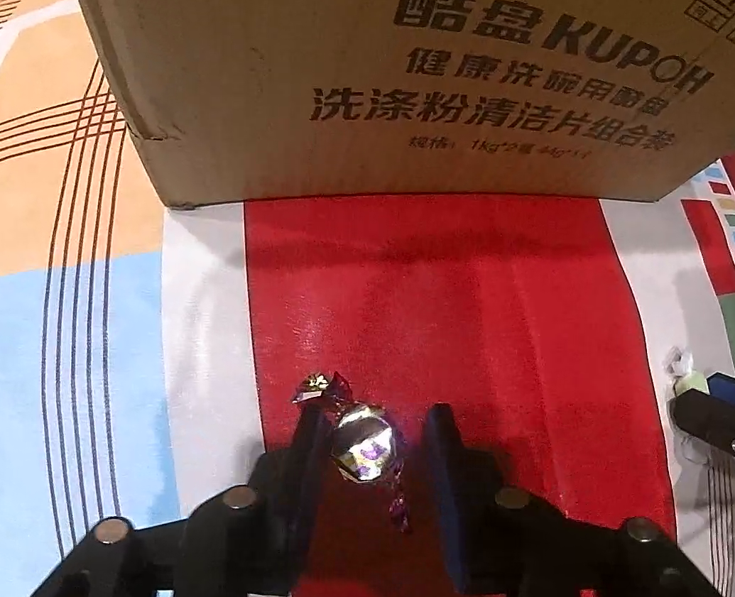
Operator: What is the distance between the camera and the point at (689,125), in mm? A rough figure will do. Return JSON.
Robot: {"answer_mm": 119}
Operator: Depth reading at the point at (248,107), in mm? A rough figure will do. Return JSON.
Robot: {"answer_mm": 102}
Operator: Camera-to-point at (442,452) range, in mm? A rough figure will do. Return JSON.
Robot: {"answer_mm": 93}
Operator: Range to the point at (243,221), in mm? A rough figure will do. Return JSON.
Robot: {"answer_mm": 151}
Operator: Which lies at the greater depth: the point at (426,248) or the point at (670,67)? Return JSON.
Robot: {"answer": "point at (426,248)"}
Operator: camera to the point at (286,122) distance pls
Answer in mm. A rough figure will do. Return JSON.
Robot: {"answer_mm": 111}
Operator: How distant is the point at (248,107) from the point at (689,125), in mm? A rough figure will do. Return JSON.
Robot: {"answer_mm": 150}
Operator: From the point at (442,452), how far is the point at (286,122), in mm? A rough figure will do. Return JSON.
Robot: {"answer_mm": 93}
